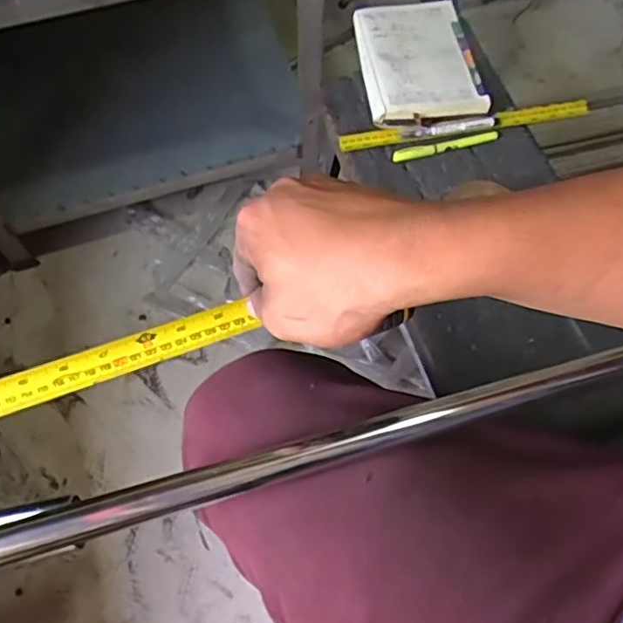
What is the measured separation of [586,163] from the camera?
123.0cm

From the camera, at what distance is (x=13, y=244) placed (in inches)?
43.12

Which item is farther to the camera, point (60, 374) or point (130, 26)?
point (130, 26)

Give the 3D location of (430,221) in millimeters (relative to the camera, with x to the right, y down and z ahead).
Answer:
(58, -44, 303)

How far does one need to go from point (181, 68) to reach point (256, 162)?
0.229 m

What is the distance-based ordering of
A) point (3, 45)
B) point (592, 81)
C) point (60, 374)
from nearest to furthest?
point (60, 374) < point (3, 45) < point (592, 81)

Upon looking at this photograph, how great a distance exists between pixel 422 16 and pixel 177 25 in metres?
0.485

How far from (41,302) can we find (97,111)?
37.3 centimetres

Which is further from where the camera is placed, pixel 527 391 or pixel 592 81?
pixel 592 81

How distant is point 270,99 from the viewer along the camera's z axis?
3.964 feet

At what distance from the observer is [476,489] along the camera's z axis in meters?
0.432

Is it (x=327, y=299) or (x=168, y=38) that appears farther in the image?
(x=168, y=38)

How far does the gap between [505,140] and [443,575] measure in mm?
586

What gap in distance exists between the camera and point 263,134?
1225 millimetres

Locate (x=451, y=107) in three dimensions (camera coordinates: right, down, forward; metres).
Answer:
(0.181, -0.263, 0.803)

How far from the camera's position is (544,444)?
1.597 ft

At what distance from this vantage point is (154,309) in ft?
3.756

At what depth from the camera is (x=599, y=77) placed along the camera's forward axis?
50.63 inches

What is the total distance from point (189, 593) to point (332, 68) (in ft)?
3.589

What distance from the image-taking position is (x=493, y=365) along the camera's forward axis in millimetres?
678

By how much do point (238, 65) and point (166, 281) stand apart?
42.9 centimetres

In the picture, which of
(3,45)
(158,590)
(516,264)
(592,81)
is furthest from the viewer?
(592,81)

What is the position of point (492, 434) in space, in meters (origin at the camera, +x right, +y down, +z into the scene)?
(0.139, 0.095, 0.477)
